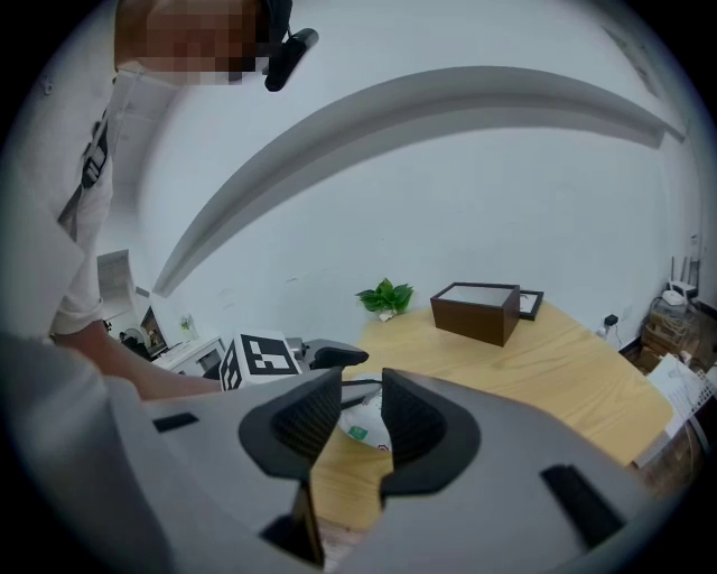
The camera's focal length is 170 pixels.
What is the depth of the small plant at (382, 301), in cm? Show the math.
Actual size: about 18.7 cm
Endpoints: (367, 309), (410, 287)
Apparent size = sqrt((410 - 367)^2 + (309 - 287)^2) = 48 px
Depth = focal length * actual size / apparent size = 170 * 18.7 / 48 = 66.2 cm
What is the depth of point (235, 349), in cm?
12.9
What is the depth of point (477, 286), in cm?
43.6
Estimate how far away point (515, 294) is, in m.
0.327
